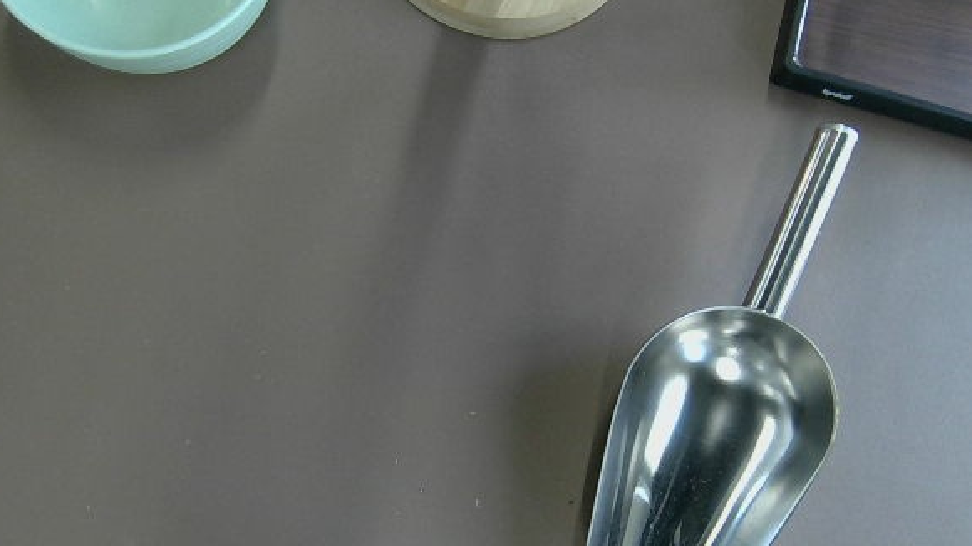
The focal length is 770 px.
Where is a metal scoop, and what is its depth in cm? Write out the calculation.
Location: (721, 431)
Edges: (664, 328), (836, 414)
Apparent size = sqrt((836 - 664)^2 + (414 - 328)^2) = 192 px
Actual size: about 8.6 cm
Distance = focal length * actual size / apparent size = 770 * 8.6 / 192 = 34.5 cm
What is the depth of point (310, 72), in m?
0.399
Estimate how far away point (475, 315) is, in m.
0.385
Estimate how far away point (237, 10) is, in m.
0.341
